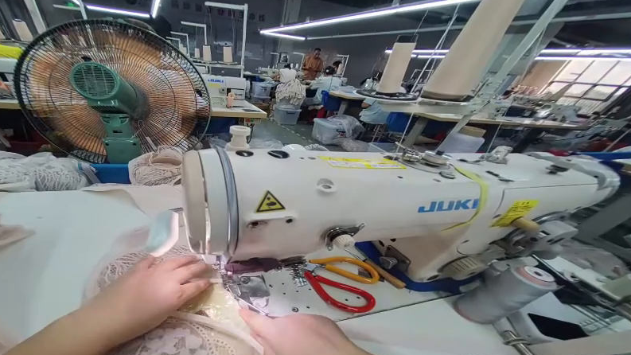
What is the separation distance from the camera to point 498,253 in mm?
374

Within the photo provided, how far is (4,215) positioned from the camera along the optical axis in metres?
0.299

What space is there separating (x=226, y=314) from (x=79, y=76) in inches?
26.22

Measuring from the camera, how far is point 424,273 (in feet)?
1.169

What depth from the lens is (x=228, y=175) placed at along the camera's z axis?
0.161 m

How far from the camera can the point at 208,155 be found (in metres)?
0.171

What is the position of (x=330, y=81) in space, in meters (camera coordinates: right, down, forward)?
(0.161, -2.062, 4.679)

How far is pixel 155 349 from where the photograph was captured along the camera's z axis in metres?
0.178

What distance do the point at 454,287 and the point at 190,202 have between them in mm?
438

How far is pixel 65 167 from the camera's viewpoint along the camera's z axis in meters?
0.494

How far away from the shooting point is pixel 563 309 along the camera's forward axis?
1.308 feet

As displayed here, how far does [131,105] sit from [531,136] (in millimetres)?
4899

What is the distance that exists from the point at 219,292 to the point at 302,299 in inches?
4.42

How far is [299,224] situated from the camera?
0.182 m

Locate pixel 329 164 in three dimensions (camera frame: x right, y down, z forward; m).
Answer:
(0.009, -0.013, 0.223)

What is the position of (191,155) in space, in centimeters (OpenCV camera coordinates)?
(-8.9, -2.1, 17.0)
